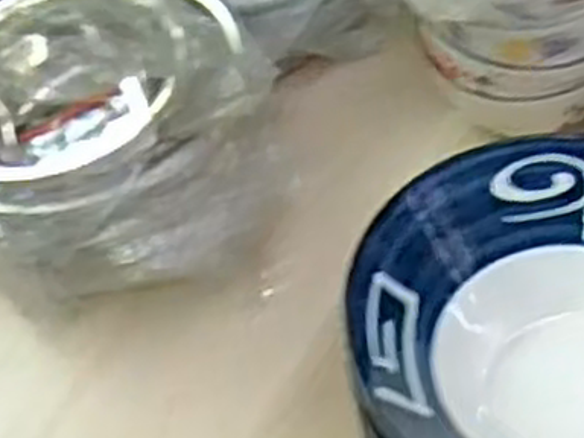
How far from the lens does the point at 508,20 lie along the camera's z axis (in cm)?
57.1

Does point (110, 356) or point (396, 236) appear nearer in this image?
point (396, 236)

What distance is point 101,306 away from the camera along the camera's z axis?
0.670m

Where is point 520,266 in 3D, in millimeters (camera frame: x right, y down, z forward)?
(104, 22, 487)

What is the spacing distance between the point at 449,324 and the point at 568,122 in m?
0.206

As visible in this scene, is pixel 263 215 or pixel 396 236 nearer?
pixel 396 236

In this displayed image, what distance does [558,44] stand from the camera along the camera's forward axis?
0.592m

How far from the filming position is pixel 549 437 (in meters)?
0.480

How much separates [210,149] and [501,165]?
158 millimetres

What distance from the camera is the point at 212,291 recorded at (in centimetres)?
65.7

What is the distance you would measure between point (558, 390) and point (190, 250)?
7.86 inches

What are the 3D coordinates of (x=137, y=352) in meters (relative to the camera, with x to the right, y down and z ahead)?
(-0.086, 0.075, 0.647)

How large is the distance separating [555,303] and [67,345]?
303 mm

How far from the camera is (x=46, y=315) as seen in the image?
0.640m

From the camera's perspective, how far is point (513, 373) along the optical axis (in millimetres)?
487

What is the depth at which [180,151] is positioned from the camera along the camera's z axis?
1.846ft

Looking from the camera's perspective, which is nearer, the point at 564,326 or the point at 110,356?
the point at 564,326

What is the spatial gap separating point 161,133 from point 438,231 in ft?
0.536

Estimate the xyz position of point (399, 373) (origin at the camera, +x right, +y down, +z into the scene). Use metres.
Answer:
(0.044, 0.063, 0.447)

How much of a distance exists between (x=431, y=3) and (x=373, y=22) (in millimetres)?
149

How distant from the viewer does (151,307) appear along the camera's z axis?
2.171ft
